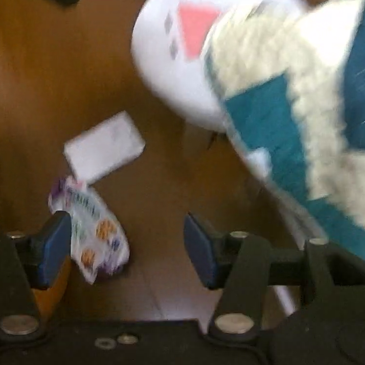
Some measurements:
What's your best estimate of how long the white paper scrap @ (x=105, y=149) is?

Somewhere around 13.4 cm.

